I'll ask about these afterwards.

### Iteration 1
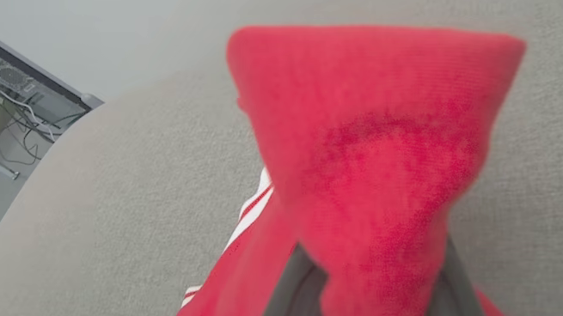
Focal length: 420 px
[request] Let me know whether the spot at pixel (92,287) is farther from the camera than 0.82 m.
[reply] no
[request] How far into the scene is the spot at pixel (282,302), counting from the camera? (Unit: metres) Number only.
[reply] 0.069

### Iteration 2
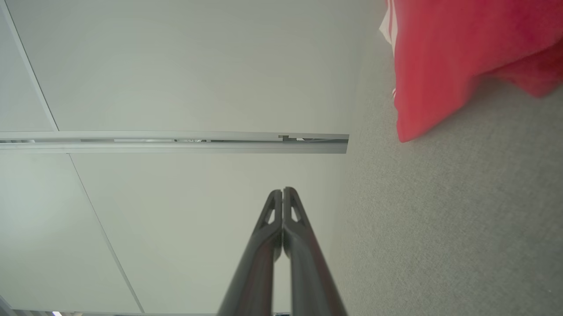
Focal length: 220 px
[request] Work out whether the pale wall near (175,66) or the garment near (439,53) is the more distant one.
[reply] pale wall
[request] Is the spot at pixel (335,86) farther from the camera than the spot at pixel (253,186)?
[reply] no
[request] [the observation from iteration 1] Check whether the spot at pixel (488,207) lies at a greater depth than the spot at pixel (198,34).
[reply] no
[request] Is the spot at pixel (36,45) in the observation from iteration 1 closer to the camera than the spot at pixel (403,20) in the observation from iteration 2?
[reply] no
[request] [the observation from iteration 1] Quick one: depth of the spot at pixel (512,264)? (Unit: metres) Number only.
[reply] 0.146
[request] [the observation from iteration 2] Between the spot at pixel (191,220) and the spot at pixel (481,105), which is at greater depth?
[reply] spot at pixel (191,220)
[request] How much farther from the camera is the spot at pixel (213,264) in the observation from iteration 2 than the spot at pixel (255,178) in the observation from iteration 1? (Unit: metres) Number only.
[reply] 0.670
